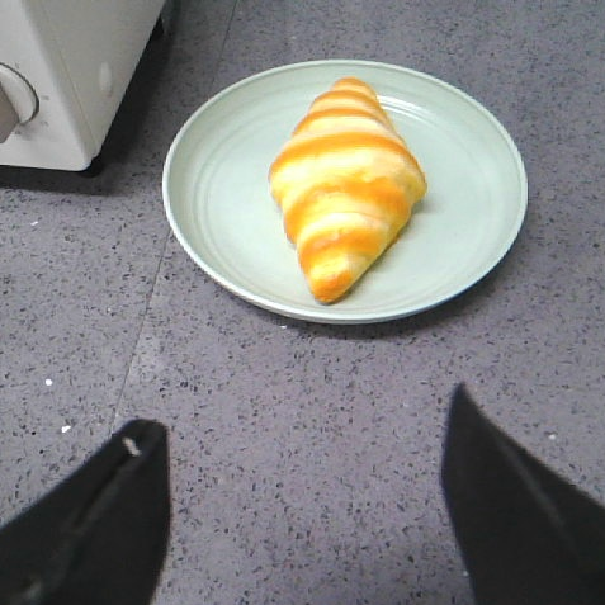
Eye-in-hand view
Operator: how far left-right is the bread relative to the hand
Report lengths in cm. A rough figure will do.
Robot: 2 right
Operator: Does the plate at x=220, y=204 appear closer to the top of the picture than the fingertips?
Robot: yes
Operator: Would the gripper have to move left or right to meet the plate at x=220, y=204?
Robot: left
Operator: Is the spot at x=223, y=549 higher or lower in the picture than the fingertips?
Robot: lower
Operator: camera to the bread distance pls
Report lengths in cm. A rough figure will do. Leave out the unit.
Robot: 31
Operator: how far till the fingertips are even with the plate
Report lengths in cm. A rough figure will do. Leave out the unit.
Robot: 26
